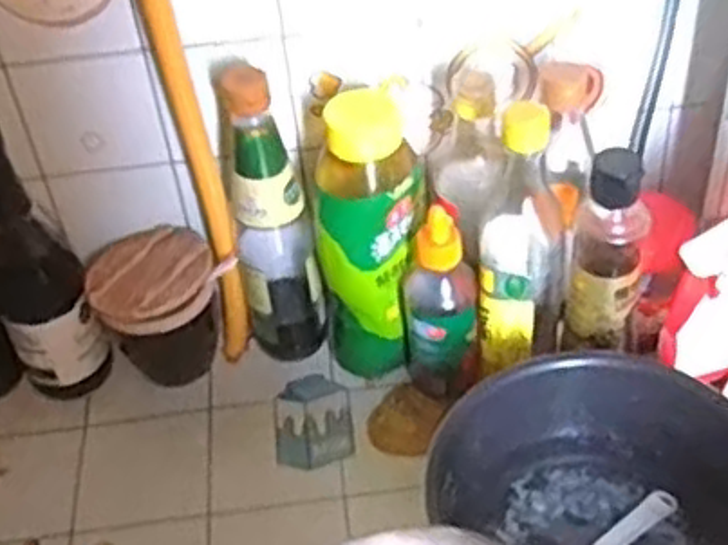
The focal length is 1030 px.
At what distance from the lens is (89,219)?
0.830m

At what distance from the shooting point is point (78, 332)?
2.631ft

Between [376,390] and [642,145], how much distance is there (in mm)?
287

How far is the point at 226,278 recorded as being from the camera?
82.1cm

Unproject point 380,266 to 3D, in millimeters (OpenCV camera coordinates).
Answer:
(12, -5, 751)

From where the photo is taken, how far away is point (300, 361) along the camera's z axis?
849mm

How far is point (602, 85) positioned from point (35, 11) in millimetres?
413

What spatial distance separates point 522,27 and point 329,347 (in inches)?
11.71

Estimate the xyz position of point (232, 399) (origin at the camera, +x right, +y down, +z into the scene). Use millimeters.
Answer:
(-106, 102, 829)

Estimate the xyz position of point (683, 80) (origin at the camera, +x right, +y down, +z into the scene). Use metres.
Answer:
(0.250, -0.150, 0.795)

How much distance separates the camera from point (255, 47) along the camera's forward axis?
2.424ft

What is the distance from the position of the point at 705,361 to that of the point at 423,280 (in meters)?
0.217

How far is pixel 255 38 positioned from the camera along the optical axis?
73.5cm

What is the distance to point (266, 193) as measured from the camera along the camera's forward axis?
29.18 inches

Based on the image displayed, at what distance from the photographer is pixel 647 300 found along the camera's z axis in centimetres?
77.5

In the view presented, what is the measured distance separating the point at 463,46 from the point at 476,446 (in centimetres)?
29.1

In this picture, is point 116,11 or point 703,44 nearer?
point 116,11

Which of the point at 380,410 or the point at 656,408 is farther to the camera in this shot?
the point at 380,410

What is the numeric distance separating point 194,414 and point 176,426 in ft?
0.056

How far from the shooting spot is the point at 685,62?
78.4 cm
